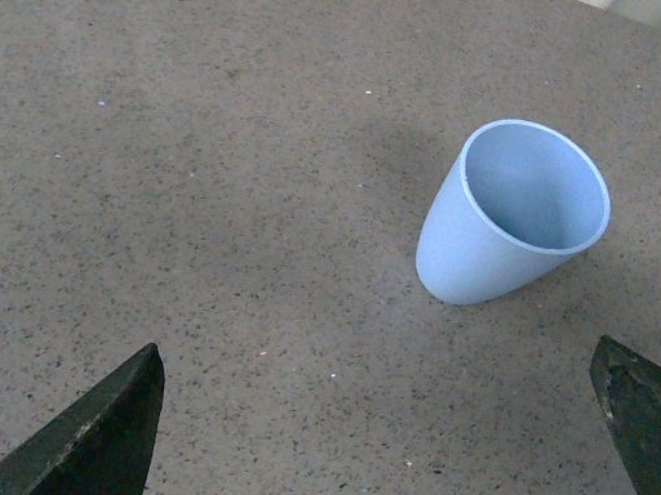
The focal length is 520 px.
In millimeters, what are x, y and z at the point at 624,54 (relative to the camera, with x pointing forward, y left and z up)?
(490, -279, 183)

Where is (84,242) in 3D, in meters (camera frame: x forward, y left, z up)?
(0.303, 0.146, 0.003)

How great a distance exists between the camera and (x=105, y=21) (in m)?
0.385

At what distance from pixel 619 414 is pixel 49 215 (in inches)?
12.29

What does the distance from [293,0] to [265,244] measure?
235 millimetres

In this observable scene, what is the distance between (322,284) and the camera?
0.321 metres

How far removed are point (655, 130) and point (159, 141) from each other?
1.352 ft

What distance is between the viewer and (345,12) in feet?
1.446

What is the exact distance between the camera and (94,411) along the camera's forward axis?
7.6 centimetres

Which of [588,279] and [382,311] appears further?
[588,279]

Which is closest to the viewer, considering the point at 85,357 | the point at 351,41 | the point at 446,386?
the point at 85,357

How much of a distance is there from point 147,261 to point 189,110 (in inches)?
4.69

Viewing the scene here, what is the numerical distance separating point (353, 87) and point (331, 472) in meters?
0.277

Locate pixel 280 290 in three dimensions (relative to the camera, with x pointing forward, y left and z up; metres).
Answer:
(0.314, 0.030, -0.026)

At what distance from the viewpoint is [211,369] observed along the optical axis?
0.284 meters

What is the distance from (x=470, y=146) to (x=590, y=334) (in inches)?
6.71

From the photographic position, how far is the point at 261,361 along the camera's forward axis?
0.960 ft

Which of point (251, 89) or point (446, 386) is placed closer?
point (446, 386)

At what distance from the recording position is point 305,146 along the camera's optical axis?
0.366 meters

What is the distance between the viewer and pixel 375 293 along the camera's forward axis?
1.066ft

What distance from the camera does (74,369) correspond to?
269 millimetres

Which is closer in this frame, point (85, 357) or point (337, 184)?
point (85, 357)

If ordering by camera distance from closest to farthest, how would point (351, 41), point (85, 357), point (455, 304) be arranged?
point (85, 357) < point (455, 304) < point (351, 41)
